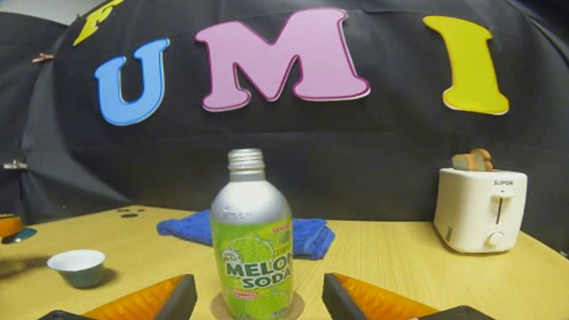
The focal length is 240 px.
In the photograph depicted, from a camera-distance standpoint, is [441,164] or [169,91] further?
[169,91]

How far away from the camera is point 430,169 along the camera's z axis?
1.466 feet

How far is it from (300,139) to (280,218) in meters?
0.344

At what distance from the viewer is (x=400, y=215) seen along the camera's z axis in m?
0.491

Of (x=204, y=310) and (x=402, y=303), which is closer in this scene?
(x=402, y=303)

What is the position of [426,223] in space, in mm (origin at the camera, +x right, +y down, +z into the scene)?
(337, 146, 461)

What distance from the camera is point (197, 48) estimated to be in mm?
494

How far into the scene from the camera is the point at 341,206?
0.527 meters

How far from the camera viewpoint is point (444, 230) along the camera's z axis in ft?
1.132

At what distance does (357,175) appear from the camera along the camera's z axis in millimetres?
498

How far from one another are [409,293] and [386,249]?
0.461 ft

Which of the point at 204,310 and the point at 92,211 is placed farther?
the point at 92,211

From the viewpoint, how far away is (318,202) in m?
0.540

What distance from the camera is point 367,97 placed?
45.0 centimetres

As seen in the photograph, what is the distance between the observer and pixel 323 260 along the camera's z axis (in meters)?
0.325

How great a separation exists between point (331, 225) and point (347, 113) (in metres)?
0.270

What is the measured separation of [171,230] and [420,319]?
1.504 feet

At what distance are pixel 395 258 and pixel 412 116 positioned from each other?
1.035 ft

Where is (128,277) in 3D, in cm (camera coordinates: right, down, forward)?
(-21.1, 17.4, 23.5)

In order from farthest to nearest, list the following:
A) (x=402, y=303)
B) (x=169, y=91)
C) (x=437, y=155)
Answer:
(x=169, y=91), (x=437, y=155), (x=402, y=303)

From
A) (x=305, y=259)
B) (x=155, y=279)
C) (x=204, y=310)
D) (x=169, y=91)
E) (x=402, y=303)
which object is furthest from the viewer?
(x=169, y=91)

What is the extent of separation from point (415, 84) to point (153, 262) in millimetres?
612

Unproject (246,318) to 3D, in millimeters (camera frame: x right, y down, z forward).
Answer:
(-31, 162, 172)
